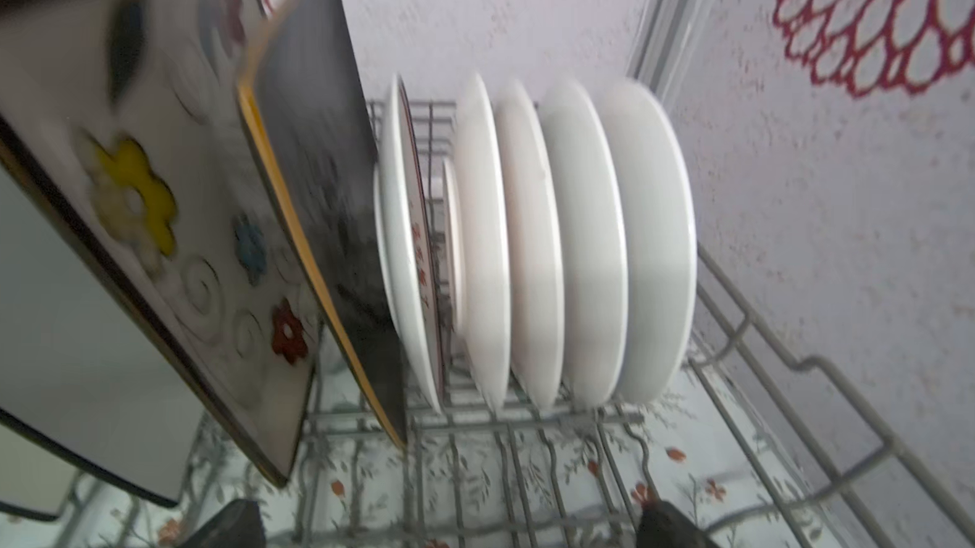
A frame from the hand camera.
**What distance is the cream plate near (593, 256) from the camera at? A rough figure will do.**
17 cm

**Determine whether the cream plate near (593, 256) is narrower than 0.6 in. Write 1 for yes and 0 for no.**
0

